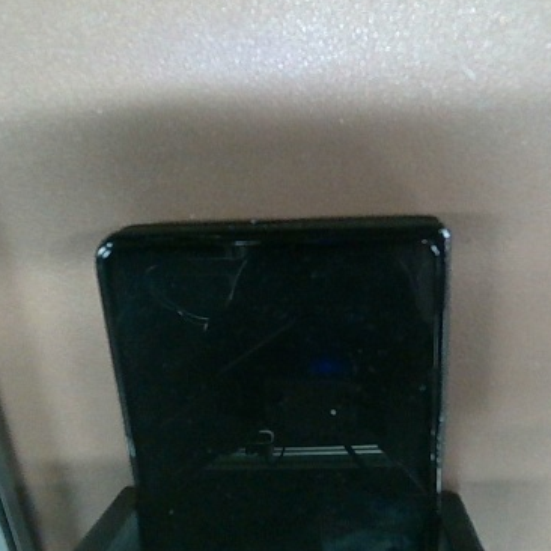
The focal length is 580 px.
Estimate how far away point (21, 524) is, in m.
0.15
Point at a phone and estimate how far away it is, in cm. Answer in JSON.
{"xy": [279, 345], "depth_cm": 11.9}
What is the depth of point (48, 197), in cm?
12.5
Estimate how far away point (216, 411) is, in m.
0.12
